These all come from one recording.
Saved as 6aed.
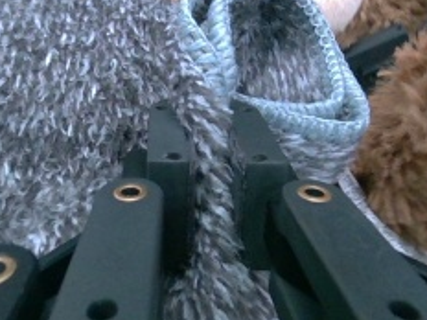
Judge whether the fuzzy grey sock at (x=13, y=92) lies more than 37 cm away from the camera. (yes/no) no
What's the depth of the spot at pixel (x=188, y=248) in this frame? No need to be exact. 9 cm
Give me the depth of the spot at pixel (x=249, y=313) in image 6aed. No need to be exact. 9 cm
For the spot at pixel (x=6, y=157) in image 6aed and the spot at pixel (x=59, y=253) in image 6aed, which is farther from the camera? the spot at pixel (x=6, y=157) in image 6aed
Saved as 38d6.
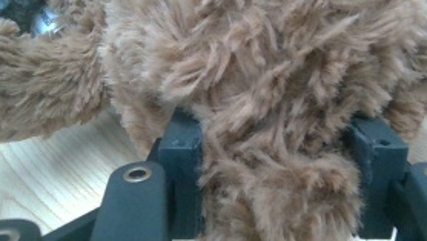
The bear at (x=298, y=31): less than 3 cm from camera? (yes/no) no
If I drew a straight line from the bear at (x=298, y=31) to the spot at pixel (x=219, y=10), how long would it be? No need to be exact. 2 cm
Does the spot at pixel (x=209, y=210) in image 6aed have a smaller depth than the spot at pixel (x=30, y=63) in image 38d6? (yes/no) yes
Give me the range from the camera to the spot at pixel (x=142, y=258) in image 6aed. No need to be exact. 6 cm
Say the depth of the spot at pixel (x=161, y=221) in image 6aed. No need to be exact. 7 cm
